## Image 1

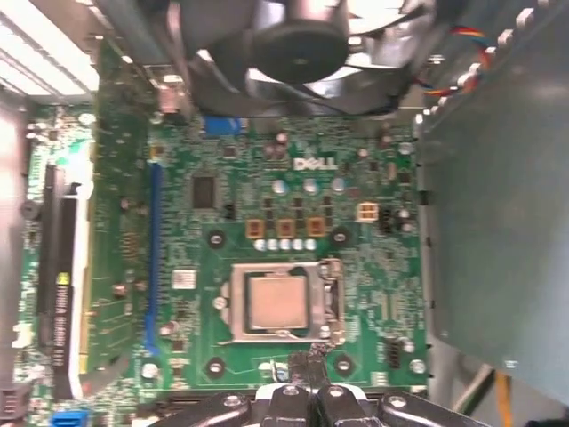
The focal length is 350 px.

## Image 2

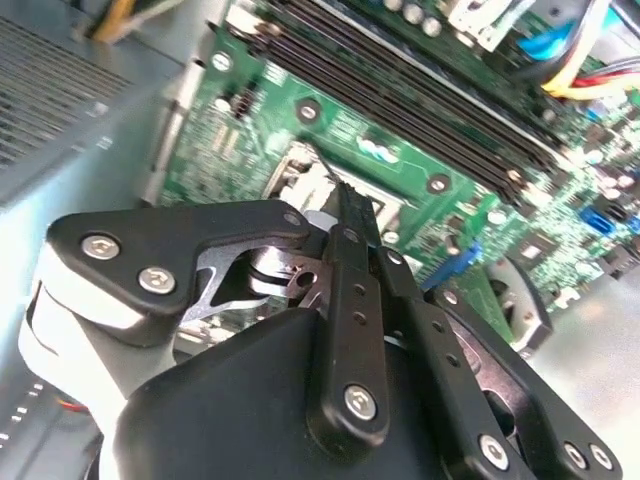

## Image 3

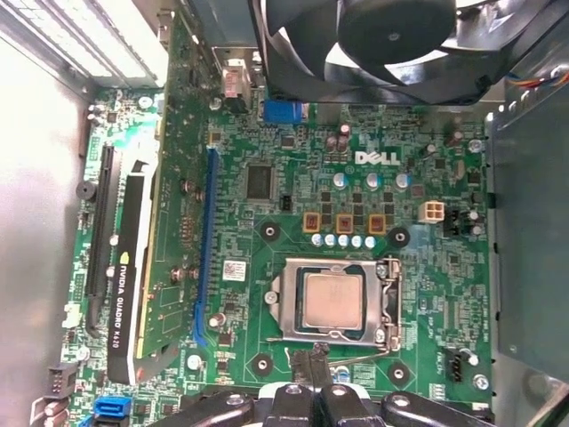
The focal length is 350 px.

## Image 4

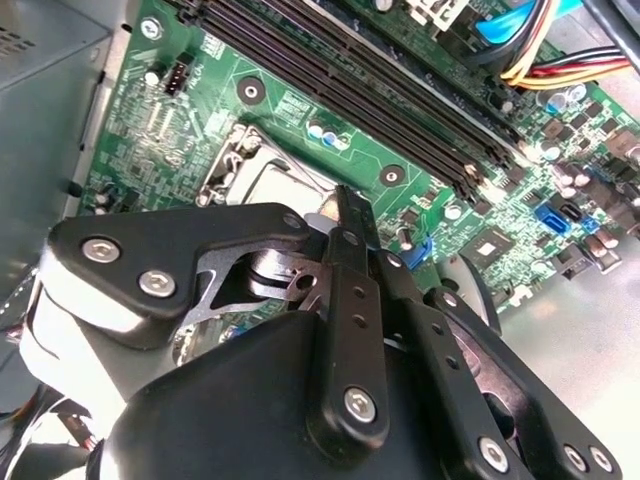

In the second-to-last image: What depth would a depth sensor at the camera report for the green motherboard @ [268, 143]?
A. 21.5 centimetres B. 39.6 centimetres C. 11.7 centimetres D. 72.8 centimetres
A
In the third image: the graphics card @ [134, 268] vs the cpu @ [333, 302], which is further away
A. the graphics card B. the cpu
B
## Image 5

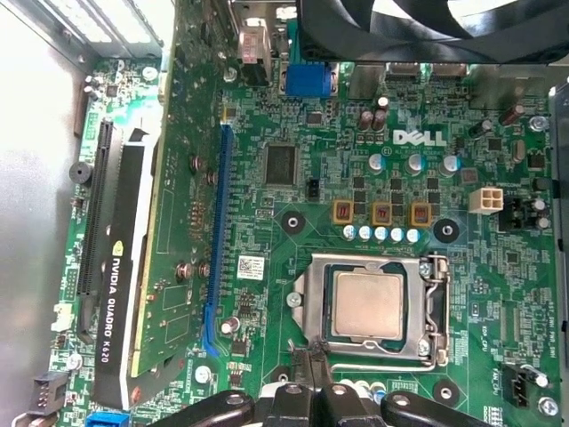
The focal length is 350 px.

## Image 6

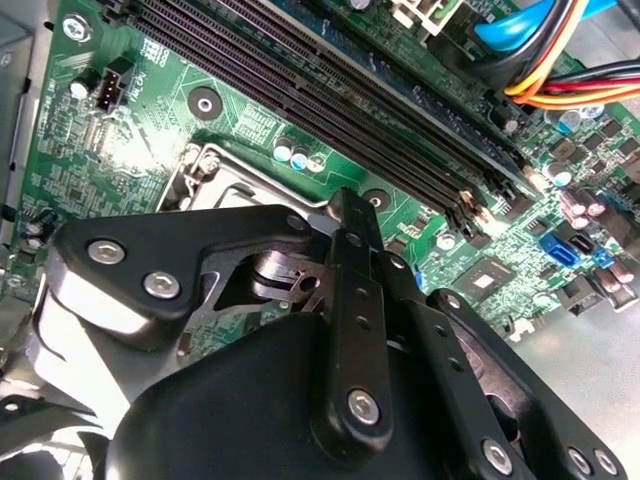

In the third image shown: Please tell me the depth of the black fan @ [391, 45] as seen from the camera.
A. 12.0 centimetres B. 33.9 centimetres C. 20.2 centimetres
A
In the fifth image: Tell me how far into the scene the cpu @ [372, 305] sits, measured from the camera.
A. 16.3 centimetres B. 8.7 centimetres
A
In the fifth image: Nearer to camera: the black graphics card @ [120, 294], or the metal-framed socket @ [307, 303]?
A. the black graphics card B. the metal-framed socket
A
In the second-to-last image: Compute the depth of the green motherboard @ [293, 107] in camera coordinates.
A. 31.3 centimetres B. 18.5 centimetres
B
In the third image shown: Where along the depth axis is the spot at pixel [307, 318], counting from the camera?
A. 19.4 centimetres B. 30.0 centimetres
A
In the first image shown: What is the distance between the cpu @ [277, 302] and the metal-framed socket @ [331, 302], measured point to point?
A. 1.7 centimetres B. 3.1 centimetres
B
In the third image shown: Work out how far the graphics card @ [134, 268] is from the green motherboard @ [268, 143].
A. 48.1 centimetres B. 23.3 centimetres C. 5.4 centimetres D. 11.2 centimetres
D
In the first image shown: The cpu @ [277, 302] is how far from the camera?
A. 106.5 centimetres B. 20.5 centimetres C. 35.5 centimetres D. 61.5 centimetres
B
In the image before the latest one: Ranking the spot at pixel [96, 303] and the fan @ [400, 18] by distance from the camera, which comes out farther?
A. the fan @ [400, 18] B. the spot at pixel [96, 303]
B
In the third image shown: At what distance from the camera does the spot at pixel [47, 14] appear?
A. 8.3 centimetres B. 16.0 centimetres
B
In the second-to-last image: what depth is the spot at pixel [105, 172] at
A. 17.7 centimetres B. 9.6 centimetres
A
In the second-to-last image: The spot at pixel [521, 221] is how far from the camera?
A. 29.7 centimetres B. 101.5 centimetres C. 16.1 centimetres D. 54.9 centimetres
C
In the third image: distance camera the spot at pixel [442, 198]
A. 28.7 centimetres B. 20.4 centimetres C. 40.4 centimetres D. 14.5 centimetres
B
